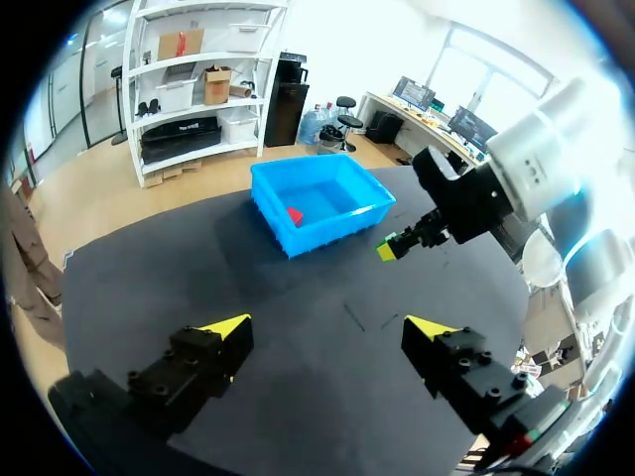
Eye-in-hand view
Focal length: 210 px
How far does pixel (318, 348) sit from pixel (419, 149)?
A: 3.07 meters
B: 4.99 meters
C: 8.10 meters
A

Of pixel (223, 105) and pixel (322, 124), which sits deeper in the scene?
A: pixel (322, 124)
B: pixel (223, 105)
A

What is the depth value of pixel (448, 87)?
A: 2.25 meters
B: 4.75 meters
A

